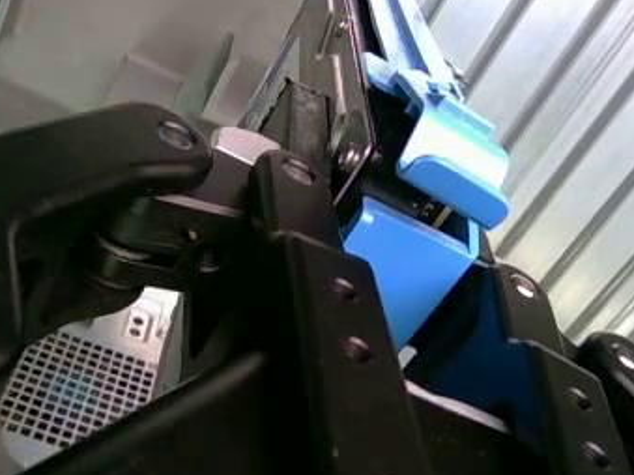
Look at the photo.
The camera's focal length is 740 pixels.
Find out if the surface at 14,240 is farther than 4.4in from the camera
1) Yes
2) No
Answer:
2
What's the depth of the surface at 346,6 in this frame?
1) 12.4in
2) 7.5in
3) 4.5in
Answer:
2
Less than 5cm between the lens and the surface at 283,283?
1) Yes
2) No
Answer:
2
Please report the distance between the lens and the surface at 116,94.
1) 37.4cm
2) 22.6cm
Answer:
1
